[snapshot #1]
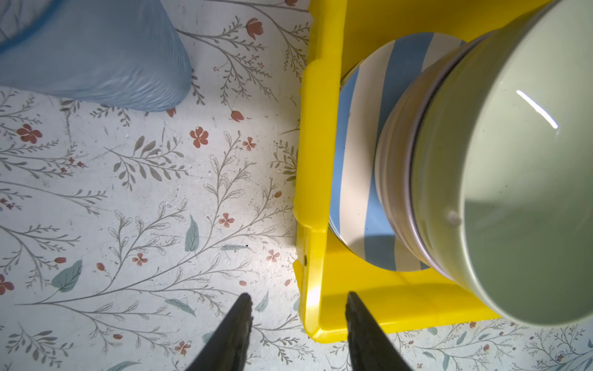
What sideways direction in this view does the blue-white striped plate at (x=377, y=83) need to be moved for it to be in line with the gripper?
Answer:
left
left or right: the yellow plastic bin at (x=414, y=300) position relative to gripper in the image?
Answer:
right
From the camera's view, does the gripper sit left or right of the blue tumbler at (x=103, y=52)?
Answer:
right
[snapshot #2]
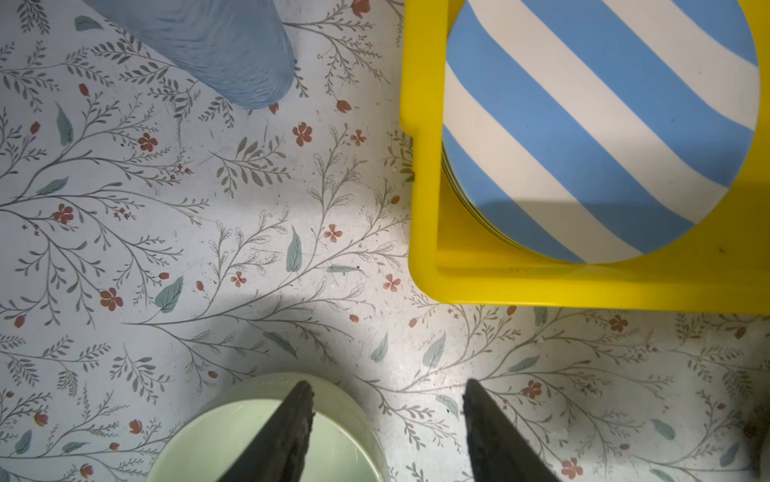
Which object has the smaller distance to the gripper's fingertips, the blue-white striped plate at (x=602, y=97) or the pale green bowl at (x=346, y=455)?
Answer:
the pale green bowl
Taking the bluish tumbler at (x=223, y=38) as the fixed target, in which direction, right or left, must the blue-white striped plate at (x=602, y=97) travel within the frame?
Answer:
left
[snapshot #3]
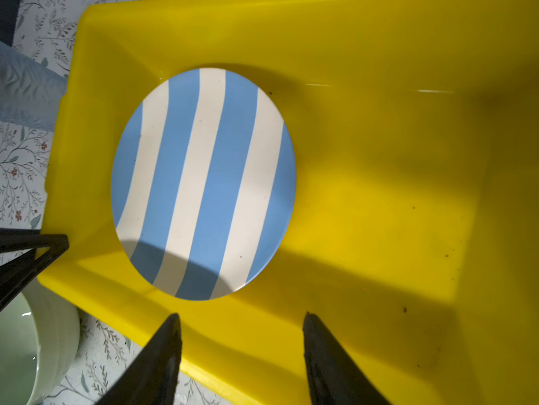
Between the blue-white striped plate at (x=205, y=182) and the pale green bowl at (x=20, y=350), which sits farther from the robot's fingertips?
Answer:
the pale green bowl
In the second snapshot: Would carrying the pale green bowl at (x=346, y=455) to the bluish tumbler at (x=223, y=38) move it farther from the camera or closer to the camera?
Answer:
closer
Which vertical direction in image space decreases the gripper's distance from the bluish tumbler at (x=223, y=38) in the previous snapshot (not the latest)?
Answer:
up
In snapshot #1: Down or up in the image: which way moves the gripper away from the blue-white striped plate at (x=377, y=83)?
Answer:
down
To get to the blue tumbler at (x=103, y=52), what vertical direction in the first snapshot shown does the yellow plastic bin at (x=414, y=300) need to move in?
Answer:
up
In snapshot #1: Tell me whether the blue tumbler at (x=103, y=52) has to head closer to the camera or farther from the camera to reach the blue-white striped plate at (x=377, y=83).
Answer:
farther
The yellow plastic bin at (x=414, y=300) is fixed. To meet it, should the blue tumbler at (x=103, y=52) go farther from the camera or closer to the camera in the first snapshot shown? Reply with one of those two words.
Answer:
farther
